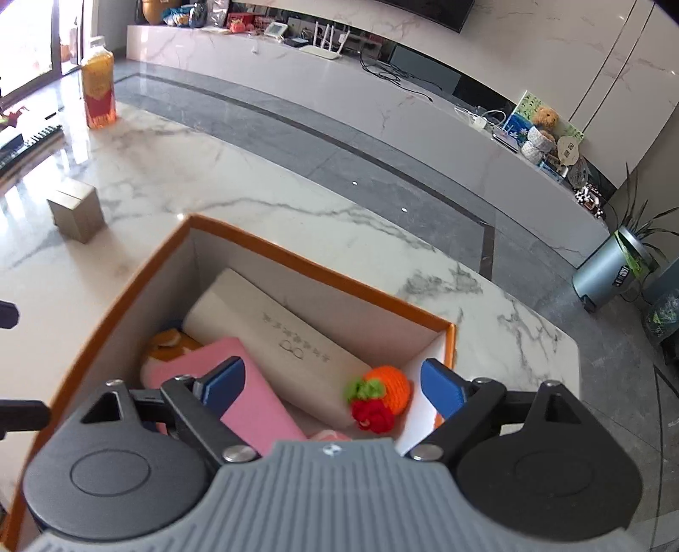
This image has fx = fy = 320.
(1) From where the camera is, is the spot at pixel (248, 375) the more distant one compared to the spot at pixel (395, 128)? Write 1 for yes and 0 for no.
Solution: 0
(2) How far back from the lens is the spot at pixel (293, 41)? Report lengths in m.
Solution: 1.32 m.
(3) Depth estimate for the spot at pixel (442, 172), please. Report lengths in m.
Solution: 1.44 m.
